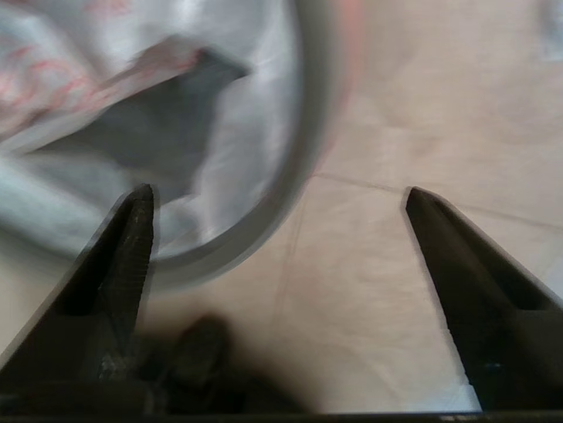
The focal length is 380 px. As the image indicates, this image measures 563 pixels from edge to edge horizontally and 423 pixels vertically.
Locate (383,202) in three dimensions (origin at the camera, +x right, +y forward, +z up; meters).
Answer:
(0.123, 0.469, 0.011)

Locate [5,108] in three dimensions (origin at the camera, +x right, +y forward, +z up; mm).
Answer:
(-184, 237, 68)

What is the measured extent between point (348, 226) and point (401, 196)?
0.075 meters

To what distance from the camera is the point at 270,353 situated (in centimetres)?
64.1

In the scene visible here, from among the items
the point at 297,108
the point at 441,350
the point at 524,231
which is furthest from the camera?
the point at 441,350

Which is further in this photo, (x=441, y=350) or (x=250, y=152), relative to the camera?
(x=441, y=350)

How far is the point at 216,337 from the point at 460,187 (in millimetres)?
413

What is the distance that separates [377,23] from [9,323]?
893mm

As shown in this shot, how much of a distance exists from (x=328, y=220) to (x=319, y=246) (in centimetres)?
4.3

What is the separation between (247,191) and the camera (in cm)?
19.8

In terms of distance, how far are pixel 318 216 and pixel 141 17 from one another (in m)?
0.357

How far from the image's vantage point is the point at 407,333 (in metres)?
0.569

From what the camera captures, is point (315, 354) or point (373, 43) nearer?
point (373, 43)

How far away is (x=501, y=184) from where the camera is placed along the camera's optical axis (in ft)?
1.420

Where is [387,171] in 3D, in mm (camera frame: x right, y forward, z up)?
(122, 448, 47)

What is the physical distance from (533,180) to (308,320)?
13.73 inches

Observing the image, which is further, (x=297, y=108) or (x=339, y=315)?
(x=339, y=315)

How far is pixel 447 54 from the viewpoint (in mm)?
375

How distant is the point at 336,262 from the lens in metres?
0.525

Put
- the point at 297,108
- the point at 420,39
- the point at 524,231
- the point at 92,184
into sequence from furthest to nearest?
the point at 524,231 → the point at 420,39 → the point at 92,184 → the point at 297,108

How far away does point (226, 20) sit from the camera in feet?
0.505

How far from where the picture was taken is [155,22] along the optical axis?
0.545 feet

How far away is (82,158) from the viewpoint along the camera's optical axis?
256mm
